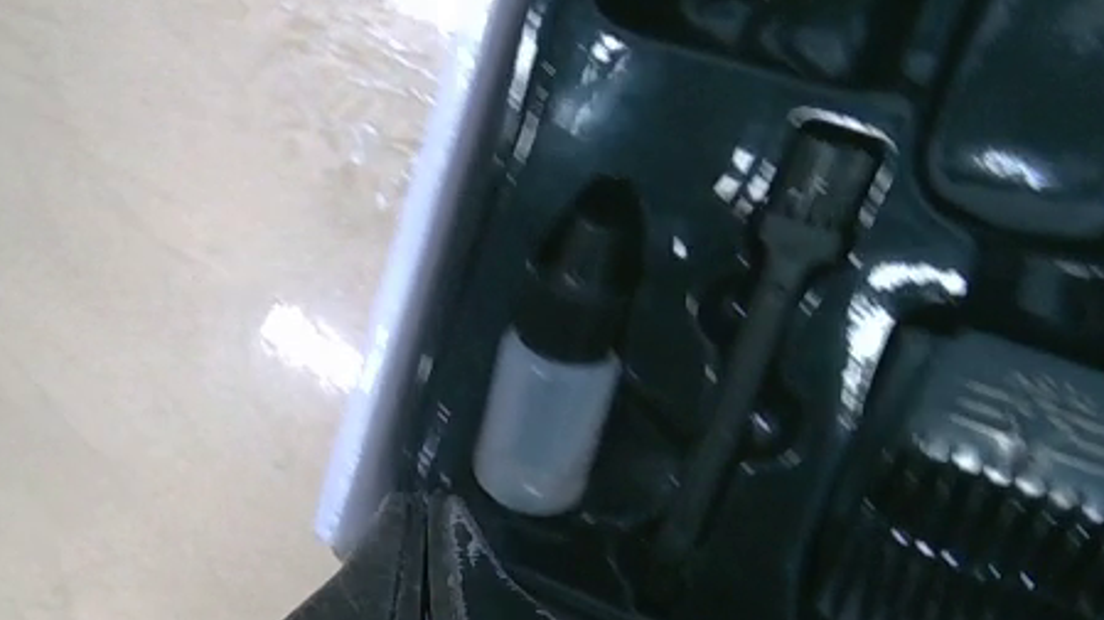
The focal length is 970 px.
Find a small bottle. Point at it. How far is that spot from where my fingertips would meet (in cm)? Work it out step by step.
Where the fingertips would meet: pixel (428, 516), depth: about 14.9 cm
Small bottle: pixel (556, 365), depth: about 16.5 cm
Forward = object depth - fingertip depth = 16.5 - 14.9 = 1.6 cm
Right of the fingertips: about 2.2 cm
Down from the fingertips: about -2.4 cm
Total distance = sqrt(forward^2 + right^2 + down^2) = sqrt(1.6^2 + 2.2^2 + (-2.4)^2) = 3.6 cm
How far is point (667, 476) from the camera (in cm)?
16.5
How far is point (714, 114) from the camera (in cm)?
15.4
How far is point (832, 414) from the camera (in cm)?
15.4
